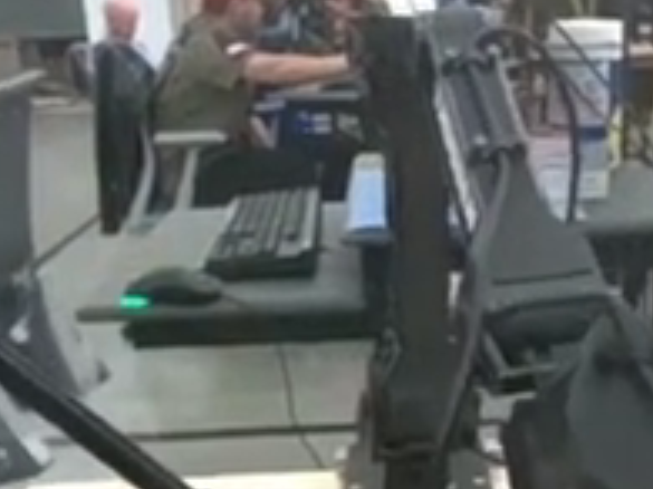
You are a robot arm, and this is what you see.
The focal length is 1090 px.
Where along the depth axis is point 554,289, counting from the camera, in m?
0.509 m
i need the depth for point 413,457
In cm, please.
80.3 cm
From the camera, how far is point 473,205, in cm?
55.0 cm
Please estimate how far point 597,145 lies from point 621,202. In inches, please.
5.9 in
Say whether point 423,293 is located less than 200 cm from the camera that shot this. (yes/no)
yes
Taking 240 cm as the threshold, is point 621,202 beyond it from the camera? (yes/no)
no
